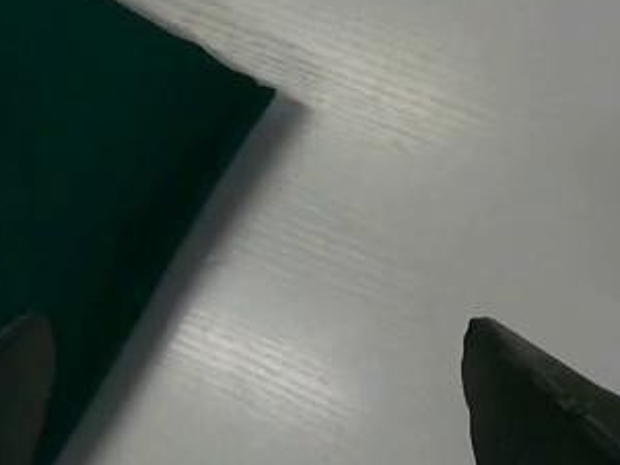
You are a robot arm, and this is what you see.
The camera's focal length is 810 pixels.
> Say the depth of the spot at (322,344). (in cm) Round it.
approx. 36 cm
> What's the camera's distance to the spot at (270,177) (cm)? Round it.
approx. 37 cm
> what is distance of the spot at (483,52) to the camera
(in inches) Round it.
approx. 13 in
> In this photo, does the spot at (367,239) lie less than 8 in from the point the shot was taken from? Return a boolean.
false
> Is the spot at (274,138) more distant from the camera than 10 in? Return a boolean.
true
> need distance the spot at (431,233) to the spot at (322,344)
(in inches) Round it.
approx. 3 in
